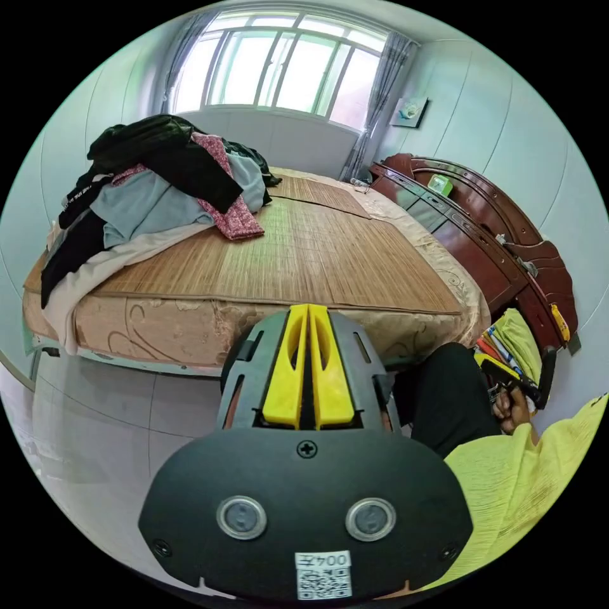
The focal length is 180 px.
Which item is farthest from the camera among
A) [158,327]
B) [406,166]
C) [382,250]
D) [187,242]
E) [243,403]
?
[406,166]

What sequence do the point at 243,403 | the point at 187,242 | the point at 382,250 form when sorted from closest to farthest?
the point at 243,403
the point at 187,242
the point at 382,250

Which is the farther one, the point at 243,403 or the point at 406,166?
the point at 406,166

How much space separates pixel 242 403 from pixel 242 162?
768 millimetres

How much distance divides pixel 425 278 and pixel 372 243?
0.795ft

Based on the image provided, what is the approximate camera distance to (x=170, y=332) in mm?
282

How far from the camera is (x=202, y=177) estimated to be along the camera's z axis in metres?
0.373

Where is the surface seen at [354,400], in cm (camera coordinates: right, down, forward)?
(2.0, 3.6, 6.6)

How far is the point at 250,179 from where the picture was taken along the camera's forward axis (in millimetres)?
536

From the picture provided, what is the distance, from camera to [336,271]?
0.444 meters

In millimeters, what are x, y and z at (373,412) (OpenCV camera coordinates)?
(27, 40, 61)

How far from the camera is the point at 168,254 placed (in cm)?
34.5

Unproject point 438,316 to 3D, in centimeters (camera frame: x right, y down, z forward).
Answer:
(39.5, 1.7, 45.1)

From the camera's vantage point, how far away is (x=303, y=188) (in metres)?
0.931

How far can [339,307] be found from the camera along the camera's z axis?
1.169ft

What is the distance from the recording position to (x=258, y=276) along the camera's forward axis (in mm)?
365

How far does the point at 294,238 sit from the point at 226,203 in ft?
0.774

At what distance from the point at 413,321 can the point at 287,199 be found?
72.2cm

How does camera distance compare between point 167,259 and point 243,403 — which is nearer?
point 243,403

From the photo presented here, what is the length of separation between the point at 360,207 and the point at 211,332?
1.066 metres

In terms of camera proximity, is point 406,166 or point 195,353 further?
point 406,166

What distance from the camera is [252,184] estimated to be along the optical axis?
534 mm

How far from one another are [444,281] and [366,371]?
32.01 inches
